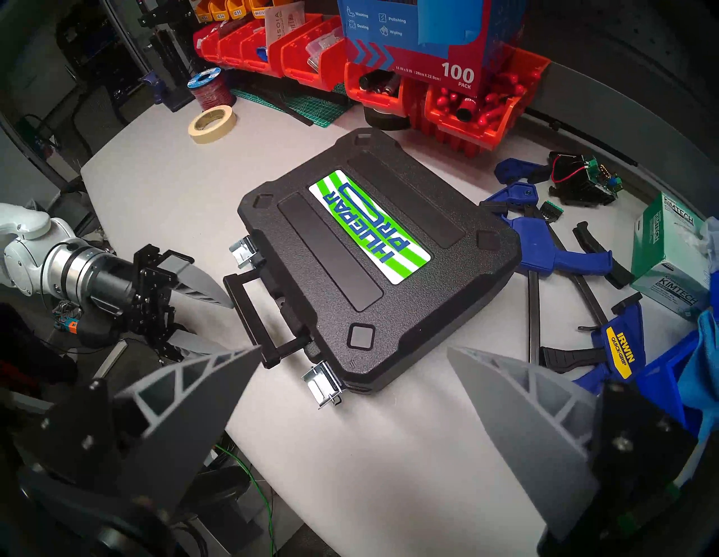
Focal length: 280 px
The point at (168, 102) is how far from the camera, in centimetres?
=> Roughly 72.1 cm.
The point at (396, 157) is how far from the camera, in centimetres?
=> Roughly 30.6 cm.
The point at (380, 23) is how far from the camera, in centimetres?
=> Roughly 25.9 cm.
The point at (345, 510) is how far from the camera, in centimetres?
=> Roughly 25.2 cm.
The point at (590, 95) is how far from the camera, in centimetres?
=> Roughly 28.2 cm.
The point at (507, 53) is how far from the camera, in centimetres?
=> Roughly 28.5 cm.
